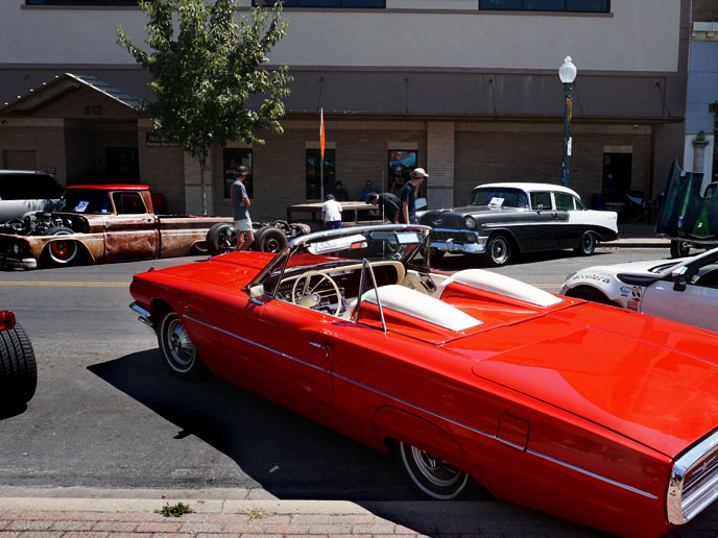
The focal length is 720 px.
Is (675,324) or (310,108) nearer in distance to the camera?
(675,324)

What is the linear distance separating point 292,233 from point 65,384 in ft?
30.0

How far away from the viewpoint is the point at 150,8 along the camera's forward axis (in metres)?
19.6

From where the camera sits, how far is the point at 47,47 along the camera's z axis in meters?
24.5

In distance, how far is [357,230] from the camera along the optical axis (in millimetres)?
5205

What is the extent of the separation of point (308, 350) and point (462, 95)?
19764mm

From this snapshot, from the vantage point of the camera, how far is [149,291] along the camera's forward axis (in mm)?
6449

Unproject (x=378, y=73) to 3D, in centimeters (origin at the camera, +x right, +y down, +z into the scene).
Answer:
(64, -631, 2341)

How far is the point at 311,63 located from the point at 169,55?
5766 mm

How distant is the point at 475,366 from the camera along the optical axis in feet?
12.4

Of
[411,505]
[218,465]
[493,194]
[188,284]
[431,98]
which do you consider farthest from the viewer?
[431,98]

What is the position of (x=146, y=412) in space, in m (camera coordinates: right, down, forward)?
(-1.65, 1.12, 5.83)

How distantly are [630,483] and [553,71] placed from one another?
21839 mm

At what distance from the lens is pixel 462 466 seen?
3.75 m

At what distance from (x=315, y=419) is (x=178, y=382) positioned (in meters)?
2.09

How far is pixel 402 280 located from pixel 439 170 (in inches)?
753

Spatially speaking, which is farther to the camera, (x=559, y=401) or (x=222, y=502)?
(x=222, y=502)

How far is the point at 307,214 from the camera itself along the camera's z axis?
25.0m

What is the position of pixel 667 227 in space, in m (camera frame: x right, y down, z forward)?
(6.37, -0.85, 14.48)

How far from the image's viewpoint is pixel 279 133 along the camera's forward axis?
959 inches

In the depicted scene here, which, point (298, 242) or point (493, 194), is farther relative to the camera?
point (493, 194)

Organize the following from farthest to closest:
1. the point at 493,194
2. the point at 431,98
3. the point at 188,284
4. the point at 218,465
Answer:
1. the point at 431,98
2. the point at 493,194
3. the point at 188,284
4. the point at 218,465

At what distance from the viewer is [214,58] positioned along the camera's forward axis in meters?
19.2
